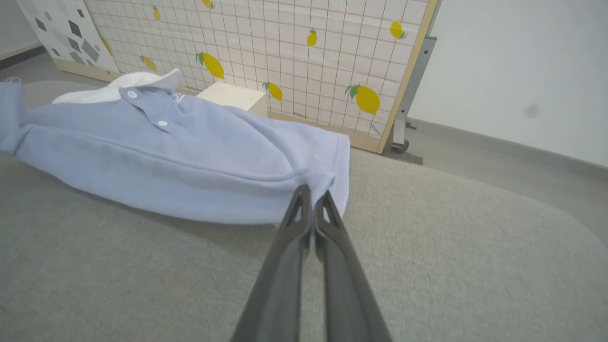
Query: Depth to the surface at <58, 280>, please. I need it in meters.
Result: The camera is 0.191 meters from the surface at <58, 280>.
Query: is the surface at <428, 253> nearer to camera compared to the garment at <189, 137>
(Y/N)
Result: Y
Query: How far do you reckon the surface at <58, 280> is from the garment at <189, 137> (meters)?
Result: Approximately 0.194 meters.
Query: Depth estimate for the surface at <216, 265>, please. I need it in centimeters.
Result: It's 20.9 centimeters away.
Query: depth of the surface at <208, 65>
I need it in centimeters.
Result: 89.7 centimeters, roughly.
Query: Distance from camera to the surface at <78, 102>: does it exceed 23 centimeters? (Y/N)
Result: Y
